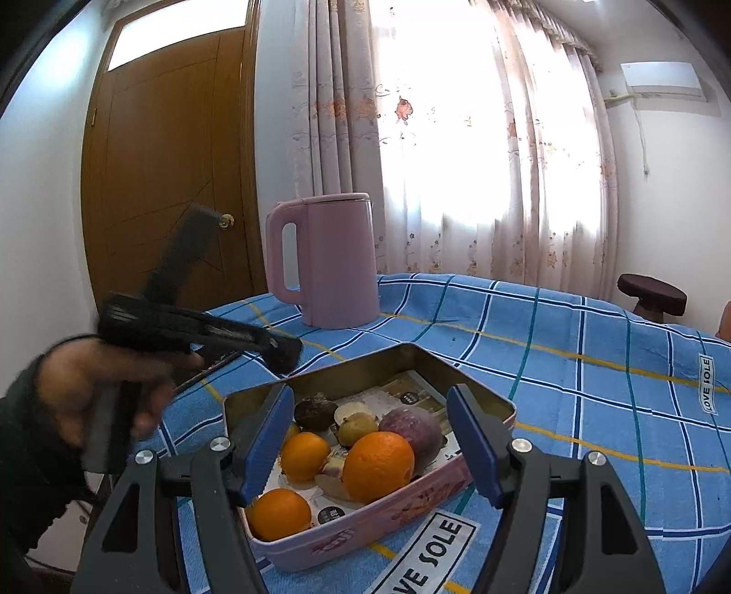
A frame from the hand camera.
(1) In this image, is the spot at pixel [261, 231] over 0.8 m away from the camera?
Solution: yes
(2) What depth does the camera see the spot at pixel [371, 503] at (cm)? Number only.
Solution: 13.0
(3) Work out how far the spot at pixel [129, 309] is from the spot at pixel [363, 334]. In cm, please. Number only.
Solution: 32.9
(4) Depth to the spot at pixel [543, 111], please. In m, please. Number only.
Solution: 1.073
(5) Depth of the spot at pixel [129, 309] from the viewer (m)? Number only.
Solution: 0.121
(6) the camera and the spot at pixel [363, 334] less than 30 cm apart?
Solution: no
